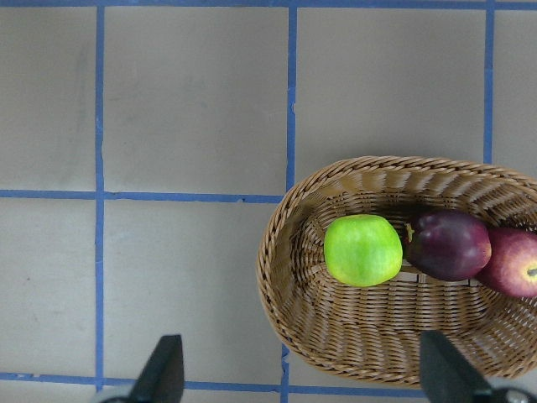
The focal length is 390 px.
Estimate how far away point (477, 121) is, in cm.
46.4
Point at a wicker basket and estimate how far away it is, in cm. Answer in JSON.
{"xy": [358, 333], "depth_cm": 45.7}
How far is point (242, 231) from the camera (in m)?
0.481
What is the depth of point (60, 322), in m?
0.497
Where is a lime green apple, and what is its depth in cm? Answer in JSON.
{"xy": [362, 243], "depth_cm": 38.9}
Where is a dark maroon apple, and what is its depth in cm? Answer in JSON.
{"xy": [446, 243], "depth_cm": 39.2}
